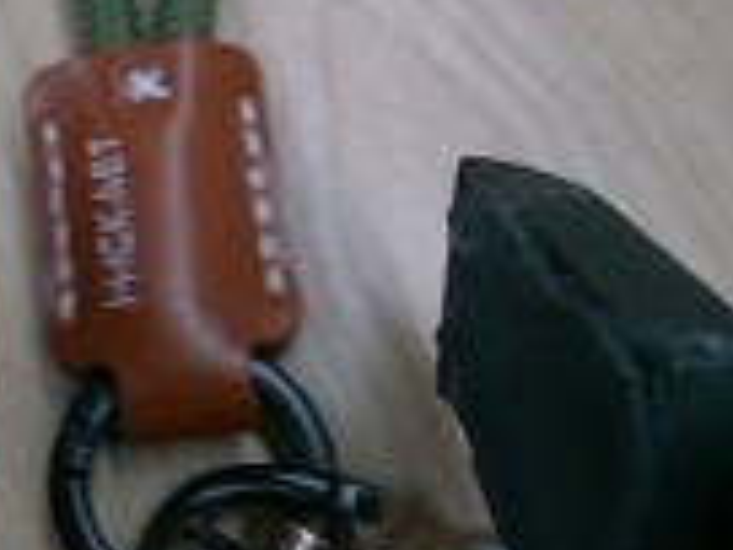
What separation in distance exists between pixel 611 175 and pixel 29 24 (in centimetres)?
6.6

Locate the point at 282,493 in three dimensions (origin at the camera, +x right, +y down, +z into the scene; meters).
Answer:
(-0.008, 0.020, 0.112)

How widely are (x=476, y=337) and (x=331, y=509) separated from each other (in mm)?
26

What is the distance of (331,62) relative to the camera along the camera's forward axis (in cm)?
13.2

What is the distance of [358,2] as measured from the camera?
0.135 metres

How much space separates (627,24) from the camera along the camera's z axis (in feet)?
0.451

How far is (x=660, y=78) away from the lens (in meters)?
0.136

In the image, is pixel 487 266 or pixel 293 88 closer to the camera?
pixel 487 266

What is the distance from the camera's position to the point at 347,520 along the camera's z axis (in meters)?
0.113

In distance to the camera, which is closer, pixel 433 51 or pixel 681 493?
pixel 681 493

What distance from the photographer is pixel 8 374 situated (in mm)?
118

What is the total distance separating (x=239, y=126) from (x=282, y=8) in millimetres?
21

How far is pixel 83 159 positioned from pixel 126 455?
3.0cm

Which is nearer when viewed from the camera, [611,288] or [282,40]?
[611,288]

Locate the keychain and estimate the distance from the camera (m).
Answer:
[169,83], 0.118 m

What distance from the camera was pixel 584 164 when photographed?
0.132 m

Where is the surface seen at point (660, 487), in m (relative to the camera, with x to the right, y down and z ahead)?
(0.016, 0.012, 0.074)

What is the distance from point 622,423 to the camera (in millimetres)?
74
